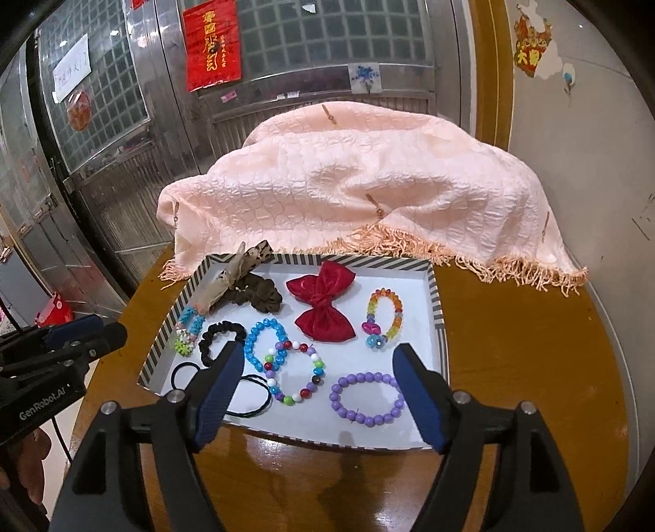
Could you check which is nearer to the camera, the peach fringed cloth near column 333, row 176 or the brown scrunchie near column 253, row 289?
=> Should be the brown scrunchie.
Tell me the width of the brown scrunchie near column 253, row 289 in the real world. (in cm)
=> About 3.7 centimetres.
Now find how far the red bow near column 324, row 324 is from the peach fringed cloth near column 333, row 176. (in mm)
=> Roughly 249 millimetres.
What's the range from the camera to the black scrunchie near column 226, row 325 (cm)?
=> I'd estimate 29.5 centimetres.
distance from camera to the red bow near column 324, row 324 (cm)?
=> It's about 27.8 centimetres away.
